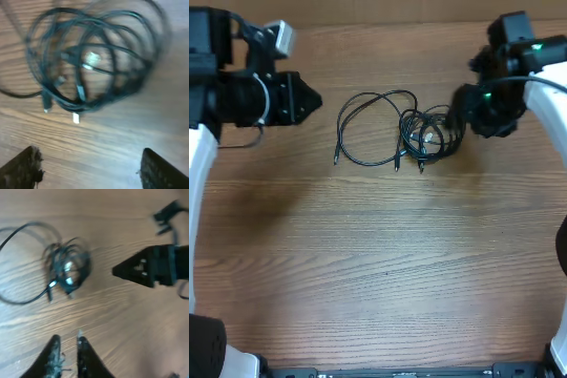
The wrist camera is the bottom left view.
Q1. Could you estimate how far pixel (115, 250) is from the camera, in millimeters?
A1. Pixel (115, 250) sits about 545 mm away.

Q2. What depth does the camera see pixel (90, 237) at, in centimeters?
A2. Approximately 48.6 cm.

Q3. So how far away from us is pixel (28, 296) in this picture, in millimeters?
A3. Depth: 349 mm.

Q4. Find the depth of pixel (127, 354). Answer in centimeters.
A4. Its depth is about 52.0 cm.

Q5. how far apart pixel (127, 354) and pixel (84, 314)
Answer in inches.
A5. Roughly 7.8 in in a straight line.

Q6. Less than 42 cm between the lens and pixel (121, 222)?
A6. No.

